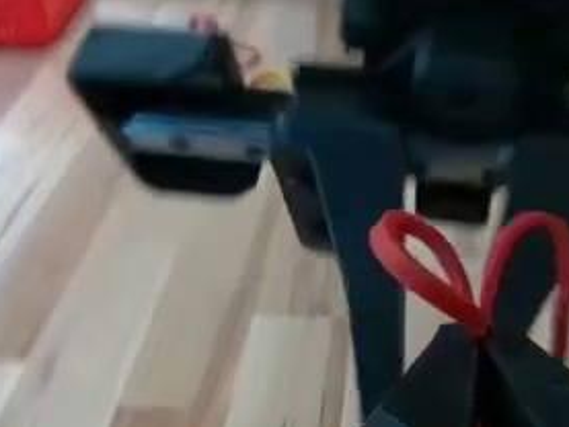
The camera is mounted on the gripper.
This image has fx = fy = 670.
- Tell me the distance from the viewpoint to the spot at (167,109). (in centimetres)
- Roughly 17.6 centimetres from the viewpoint.
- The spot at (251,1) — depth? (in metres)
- Close to 0.539 metres.
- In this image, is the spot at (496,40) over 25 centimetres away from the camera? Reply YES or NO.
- NO
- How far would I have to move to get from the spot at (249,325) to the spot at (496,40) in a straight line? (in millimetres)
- I'd say 184 millimetres.
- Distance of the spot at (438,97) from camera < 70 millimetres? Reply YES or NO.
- NO
